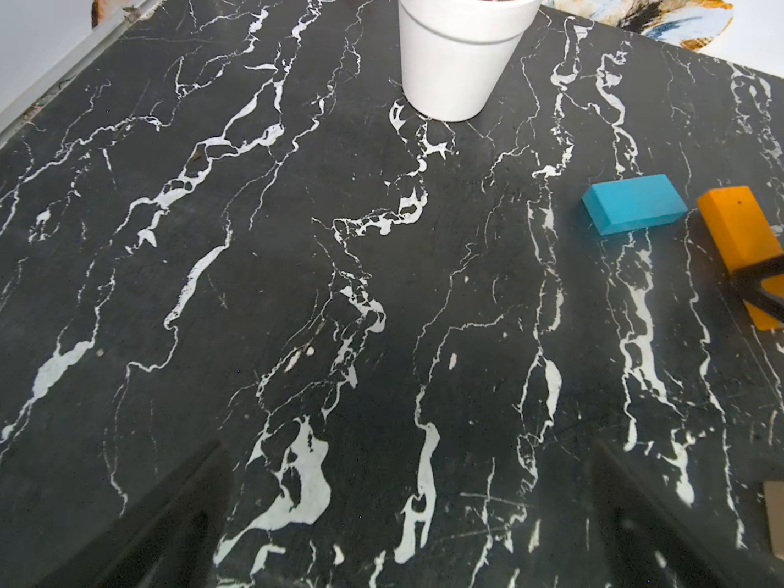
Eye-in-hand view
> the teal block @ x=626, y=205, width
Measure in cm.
Something like 3.3 cm.
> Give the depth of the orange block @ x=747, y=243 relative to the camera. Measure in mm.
Depth: 217 mm.
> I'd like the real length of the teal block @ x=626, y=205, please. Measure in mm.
It measures roughly 63 mm.
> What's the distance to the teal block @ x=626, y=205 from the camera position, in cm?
It's about 23.9 cm away.
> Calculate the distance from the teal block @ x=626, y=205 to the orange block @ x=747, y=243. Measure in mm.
They're about 67 mm apart.
